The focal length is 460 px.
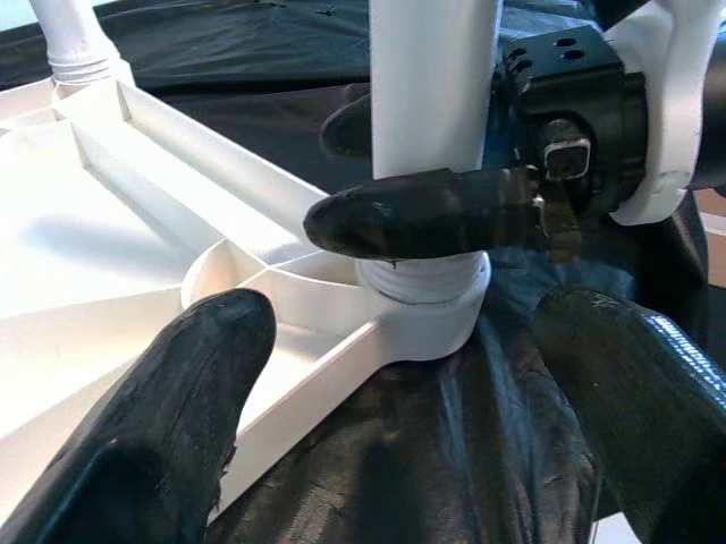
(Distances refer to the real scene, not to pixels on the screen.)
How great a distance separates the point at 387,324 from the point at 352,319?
1.6cm

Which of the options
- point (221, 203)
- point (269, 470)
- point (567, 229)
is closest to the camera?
point (567, 229)

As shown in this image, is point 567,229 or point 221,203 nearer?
point 567,229

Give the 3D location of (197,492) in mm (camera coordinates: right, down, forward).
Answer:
(-25, 33, 68)

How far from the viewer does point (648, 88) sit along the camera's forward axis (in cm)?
11.5

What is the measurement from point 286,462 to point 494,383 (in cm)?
8.5

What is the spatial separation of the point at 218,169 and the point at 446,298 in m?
0.165

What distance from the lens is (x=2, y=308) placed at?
19.7 cm

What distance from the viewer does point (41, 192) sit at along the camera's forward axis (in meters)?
0.267

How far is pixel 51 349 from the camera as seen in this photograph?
0.543 ft

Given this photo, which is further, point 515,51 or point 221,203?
point 221,203

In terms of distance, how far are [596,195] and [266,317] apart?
95mm

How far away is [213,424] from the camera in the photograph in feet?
0.235

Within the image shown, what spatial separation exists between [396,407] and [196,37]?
1.538 ft

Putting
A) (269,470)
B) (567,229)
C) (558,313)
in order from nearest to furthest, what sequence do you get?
(558,313) < (567,229) < (269,470)

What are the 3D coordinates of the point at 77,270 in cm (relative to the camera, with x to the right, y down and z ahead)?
(-13.5, 0.0, 21.5)

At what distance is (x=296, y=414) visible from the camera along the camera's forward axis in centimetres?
15.9

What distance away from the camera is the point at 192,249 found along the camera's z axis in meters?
0.218

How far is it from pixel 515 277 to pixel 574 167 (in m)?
0.114

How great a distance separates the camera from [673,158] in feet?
0.385

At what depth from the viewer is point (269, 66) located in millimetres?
405

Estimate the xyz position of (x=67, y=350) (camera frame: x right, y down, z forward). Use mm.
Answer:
(-108, 29, 166)

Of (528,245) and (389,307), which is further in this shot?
(389,307)
